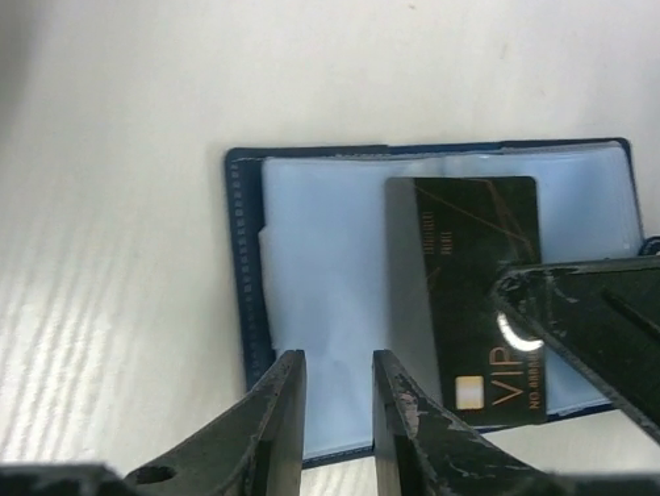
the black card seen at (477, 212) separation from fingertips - 0.08 metres.
